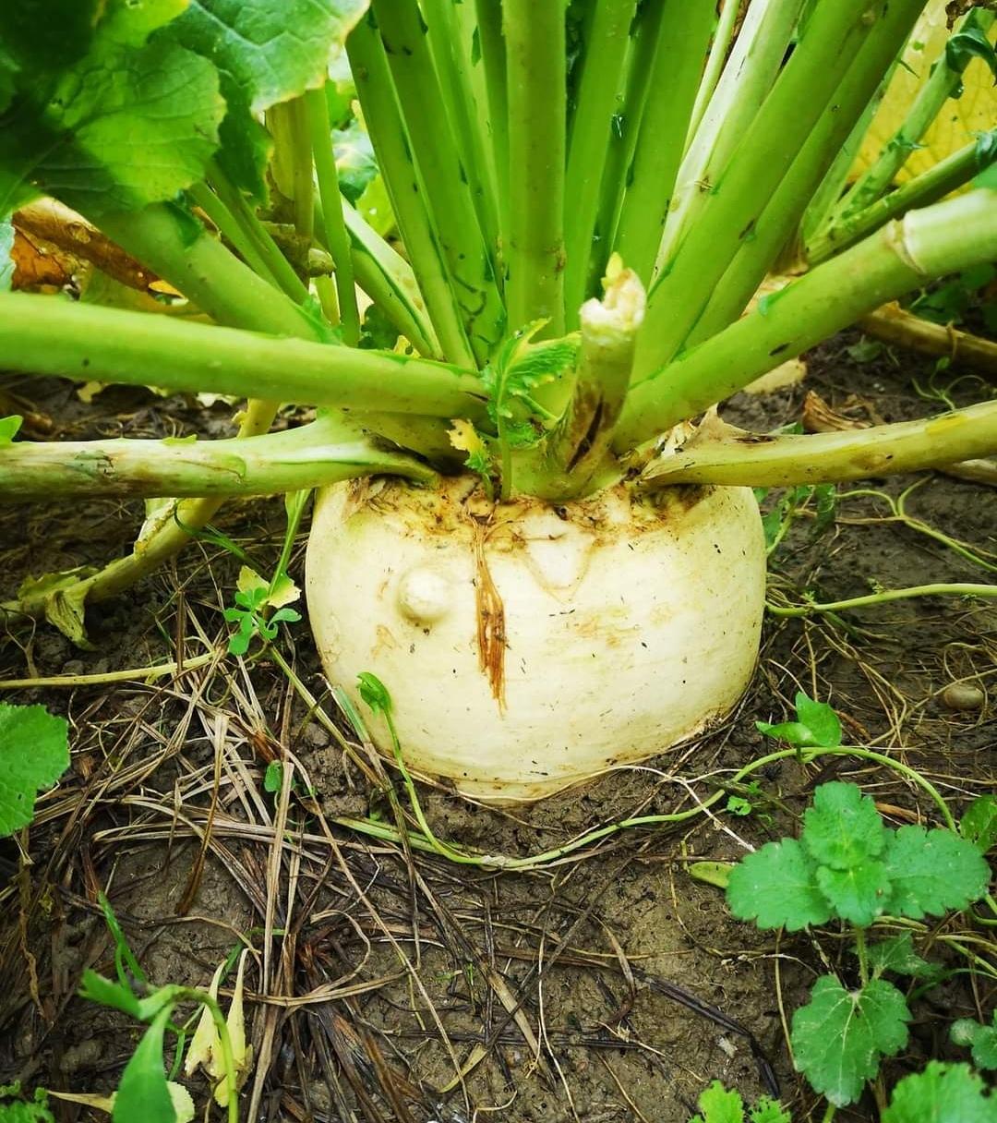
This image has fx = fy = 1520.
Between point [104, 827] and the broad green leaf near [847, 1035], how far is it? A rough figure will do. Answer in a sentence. A straight line from the broad green leaf near [847, 1035] to point [104, 827] would be 25 centimetres long.
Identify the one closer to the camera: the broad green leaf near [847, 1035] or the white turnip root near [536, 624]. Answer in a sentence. Of the broad green leaf near [847, 1035] and the white turnip root near [536, 624], the camera is closer to the broad green leaf.
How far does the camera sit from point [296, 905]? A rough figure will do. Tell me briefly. Looking through the camera, point [296, 905] is about 48 centimetres away.
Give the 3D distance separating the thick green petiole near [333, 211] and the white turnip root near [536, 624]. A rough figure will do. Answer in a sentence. The estimated distance from the white turnip root near [536, 624] to the thick green petiole near [333, 211] is 14 centimetres.
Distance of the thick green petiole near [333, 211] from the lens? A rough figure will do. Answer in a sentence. The range from the camera to the thick green petiole near [333, 211] is 47 centimetres.
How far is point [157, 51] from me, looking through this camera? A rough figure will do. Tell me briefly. The distance from the camera to point [157, 51] is 38 centimetres.
